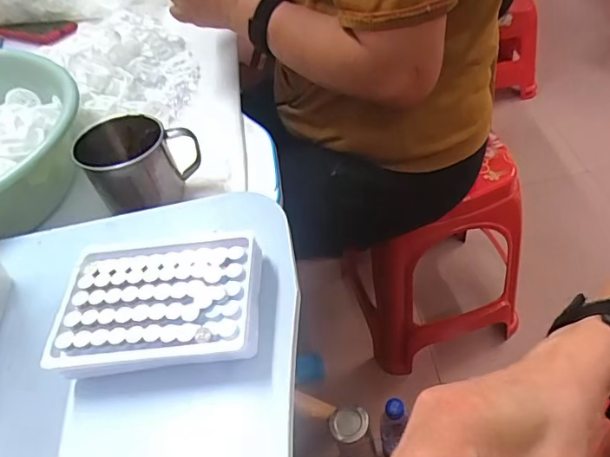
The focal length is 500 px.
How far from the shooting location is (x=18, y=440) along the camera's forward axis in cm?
34.8

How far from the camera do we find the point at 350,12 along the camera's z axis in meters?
0.476

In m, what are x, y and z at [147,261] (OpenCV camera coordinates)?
(-0.110, 0.024, 0.380)

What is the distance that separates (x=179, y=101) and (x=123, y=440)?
1.438ft

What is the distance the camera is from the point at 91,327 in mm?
352

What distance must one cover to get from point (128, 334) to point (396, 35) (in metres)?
0.345

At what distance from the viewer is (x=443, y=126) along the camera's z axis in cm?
60.3

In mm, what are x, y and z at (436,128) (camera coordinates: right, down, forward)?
(163, -122, 601)

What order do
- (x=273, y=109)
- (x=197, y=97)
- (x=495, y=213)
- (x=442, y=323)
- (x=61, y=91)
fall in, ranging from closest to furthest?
1. (x=61, y=91)
2. (x=197, y=97)
3. (x=273, y=109)
4. (x=495, y=213)
5. (x=442, y=323)

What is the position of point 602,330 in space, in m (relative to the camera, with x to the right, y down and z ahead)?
(0.169, 0.058, 0.262)

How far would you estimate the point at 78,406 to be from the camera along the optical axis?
35.1cm

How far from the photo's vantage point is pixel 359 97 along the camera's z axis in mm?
547

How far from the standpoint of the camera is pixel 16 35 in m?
0.857

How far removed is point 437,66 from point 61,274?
0.410 m

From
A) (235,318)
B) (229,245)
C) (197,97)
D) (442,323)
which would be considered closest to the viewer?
(235,318)

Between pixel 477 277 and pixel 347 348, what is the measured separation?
1.306ft

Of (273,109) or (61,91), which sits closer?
(61,91)

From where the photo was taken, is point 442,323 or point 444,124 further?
point 442,323

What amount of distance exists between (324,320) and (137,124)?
87.2 cm

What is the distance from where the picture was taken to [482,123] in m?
0.654

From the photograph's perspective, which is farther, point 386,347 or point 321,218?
point 386,347

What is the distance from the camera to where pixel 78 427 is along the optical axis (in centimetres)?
34.3

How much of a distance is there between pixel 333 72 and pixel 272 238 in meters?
0.216
